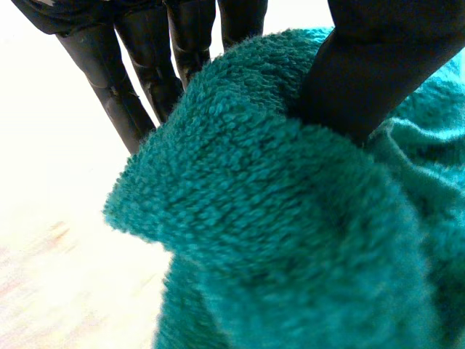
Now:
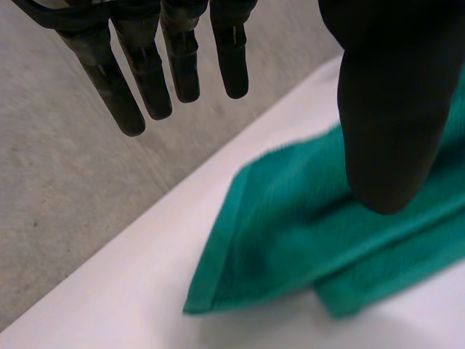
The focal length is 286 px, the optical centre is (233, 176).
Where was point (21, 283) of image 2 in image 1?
out of view
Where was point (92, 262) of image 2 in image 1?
out of view
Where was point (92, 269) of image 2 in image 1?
out of view
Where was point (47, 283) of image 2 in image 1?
out of view
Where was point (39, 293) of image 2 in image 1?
out of view
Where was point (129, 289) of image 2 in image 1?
out of view
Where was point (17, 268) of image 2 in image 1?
out of view
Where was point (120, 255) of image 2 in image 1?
out of view
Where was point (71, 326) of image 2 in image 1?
out of view
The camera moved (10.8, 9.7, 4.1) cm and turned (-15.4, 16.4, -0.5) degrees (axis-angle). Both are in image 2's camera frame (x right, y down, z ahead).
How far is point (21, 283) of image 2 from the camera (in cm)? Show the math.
Match in image 1: out of view, so can't triangulate
Depth by eye ~ 44.0 cm
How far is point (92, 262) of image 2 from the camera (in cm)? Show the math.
Match in image 1: out of view, so can't triangulate
Depth by eye ~ 46.6 cm
